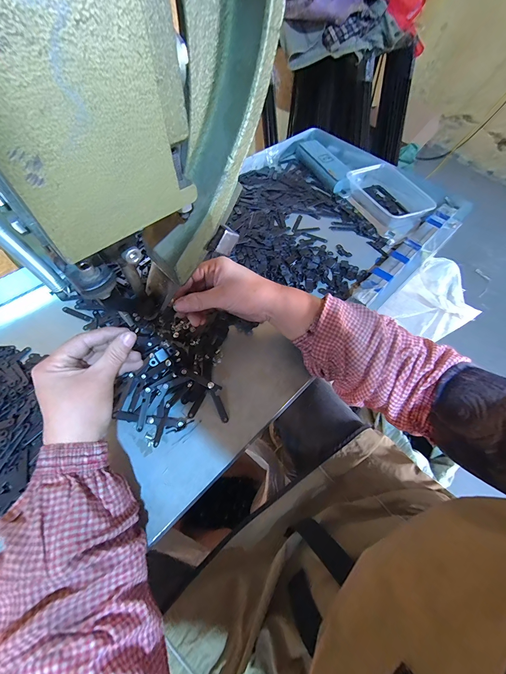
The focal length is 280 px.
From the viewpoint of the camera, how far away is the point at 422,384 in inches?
12.68

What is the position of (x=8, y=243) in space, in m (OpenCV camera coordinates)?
(-0.143, -0.055, 0.163)

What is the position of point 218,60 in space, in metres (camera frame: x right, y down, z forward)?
(-0.021, -0.169, 0.170)

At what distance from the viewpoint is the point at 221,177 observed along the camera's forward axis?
0.638ft

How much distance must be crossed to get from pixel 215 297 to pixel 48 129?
0.698 feet

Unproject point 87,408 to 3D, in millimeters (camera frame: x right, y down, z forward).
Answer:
(-150, 64, 252)

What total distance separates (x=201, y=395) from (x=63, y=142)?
28.5 centimetres

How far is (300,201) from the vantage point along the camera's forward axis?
0.57m

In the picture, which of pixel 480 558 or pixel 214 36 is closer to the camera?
pixel 214 36

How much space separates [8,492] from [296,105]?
1.78 meters

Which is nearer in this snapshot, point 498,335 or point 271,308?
point 271,308

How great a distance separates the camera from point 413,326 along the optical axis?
1198 mm

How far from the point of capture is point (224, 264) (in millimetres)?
330

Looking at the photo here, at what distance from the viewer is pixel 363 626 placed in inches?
8.92

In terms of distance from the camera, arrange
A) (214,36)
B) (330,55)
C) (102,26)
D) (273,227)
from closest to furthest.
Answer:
(102,26) < (214,36) < (273,227) < (330,55)

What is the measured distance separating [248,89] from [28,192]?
0.14 meters

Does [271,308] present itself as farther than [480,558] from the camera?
Yes

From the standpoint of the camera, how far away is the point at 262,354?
0.40 m

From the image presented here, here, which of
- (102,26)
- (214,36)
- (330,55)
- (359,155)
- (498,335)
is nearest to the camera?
(102,26)

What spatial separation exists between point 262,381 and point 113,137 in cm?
30.1

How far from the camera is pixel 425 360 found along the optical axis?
330 mm

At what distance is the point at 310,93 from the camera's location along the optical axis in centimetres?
127.8

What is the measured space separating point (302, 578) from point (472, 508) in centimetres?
27.5
